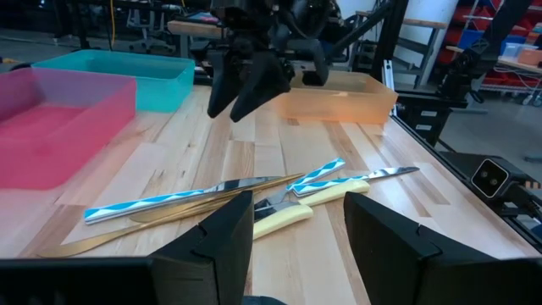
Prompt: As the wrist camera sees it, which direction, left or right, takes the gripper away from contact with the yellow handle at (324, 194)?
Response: left

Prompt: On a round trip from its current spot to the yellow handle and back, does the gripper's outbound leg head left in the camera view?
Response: no

